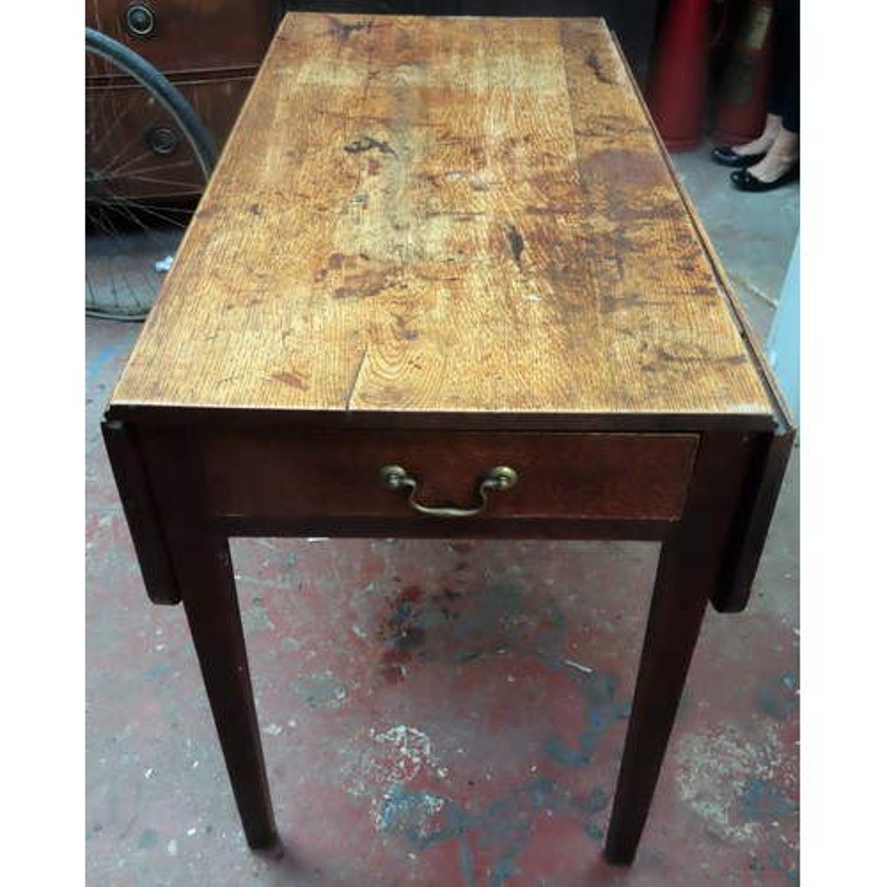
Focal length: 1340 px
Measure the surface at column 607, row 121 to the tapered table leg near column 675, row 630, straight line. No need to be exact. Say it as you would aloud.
Seventy-three centimetres.
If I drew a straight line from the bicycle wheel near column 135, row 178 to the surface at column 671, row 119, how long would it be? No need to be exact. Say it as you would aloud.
One hundred fifty-seven centimetres.
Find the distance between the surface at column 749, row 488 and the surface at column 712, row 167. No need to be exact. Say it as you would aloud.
Two hundred fifty centimetres.
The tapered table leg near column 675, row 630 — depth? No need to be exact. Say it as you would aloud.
One hundred forty-four centimetres.
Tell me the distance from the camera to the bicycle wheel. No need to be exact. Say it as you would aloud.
Two hundred ninety-two centimetres.
